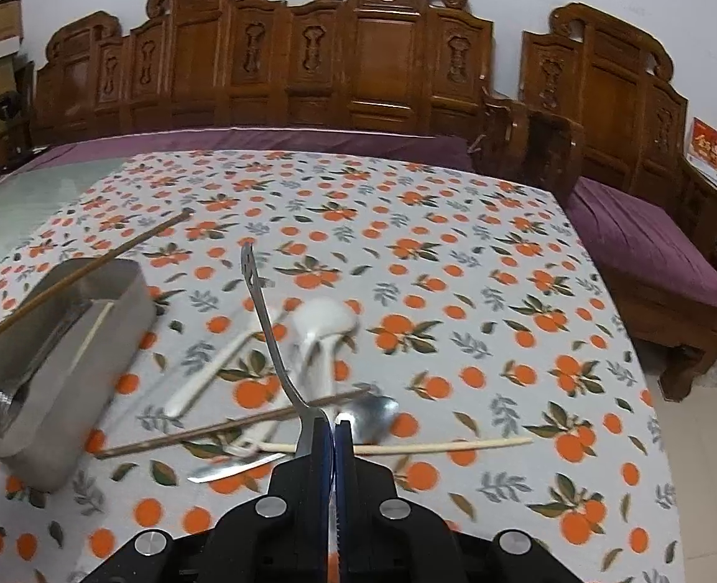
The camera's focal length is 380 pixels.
true distance the point at (x=71, y=180) to the point at (x=402, y=167)	69.1 cm
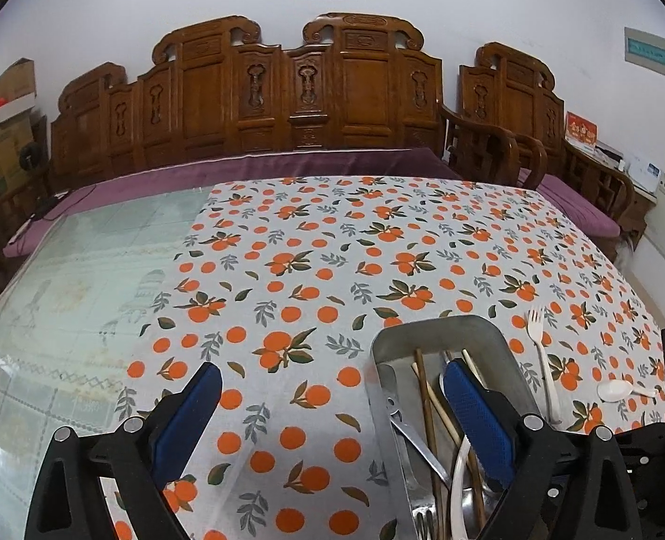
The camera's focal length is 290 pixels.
true distance the point at (x=174, y=143) to the point at (x=236, y=139)	30.8 cm
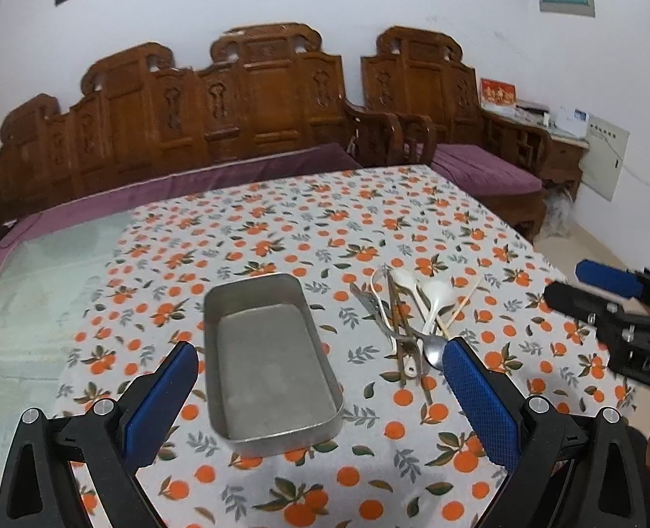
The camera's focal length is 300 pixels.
true distance the point at (x=433, y=76) to the point at (x=201, y=89)	118.8 cm
